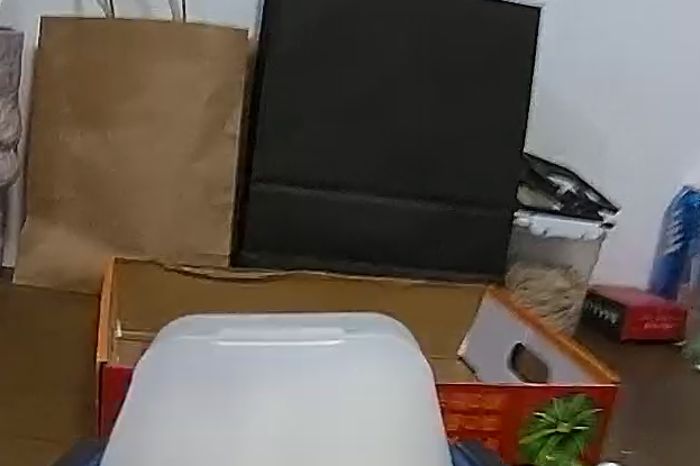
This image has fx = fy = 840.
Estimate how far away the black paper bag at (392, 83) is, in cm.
77.4
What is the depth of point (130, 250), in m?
0.775
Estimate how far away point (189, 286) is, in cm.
66.5
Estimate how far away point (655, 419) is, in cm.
63.3
